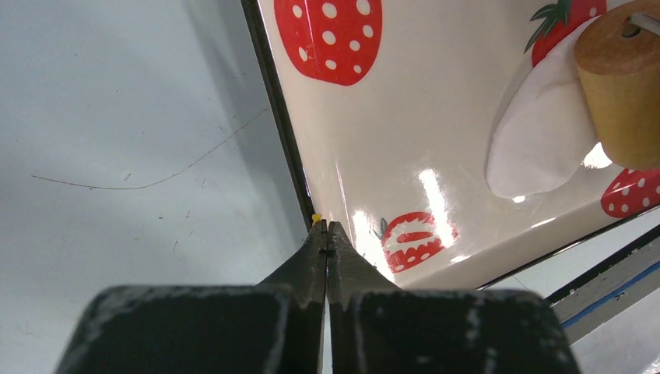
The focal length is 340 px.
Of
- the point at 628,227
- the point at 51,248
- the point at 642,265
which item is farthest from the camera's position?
the point at 642,265

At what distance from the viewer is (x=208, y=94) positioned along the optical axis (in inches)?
5.01

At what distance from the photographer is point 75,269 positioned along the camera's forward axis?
145 mm

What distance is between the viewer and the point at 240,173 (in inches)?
5.85

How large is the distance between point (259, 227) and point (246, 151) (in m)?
0.04

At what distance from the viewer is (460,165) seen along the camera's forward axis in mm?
189

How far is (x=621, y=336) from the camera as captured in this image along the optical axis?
1.512 feet

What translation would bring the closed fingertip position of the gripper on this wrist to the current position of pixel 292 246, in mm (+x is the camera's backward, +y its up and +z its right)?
(-33, -13, -20)

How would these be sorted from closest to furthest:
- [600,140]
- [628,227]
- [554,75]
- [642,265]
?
[554,75], [600,140], [628,227], [642,265]

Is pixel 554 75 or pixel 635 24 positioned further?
pixel 554 75

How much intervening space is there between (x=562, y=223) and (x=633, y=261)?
0.598ft

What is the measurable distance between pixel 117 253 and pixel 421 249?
167 mm

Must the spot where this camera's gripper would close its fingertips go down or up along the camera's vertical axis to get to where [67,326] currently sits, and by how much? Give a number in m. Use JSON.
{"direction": "down", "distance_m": 0.047}

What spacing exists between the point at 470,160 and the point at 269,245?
121 mm

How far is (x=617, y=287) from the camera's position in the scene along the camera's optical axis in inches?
14.46

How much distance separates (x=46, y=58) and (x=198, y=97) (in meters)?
0.05

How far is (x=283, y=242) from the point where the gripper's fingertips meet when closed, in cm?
3.9

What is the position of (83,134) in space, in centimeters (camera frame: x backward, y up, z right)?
(-11.9, 1.9, -8.9)

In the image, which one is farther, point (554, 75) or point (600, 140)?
point (600, 140)

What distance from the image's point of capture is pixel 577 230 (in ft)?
0.84

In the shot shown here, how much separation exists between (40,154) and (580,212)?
32.4 centimetres

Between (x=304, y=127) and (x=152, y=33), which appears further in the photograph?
(x=304, y=127)

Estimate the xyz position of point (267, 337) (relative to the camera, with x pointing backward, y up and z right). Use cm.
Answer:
(-3.2, -1.4, -0.6)

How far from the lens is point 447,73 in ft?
0.51

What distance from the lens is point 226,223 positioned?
0.522ft

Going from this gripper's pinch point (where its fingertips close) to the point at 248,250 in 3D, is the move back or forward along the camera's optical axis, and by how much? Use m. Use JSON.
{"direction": "forward", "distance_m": 0.023}

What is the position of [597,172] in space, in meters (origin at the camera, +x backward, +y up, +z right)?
(-0.234, 0.010, 0.187)
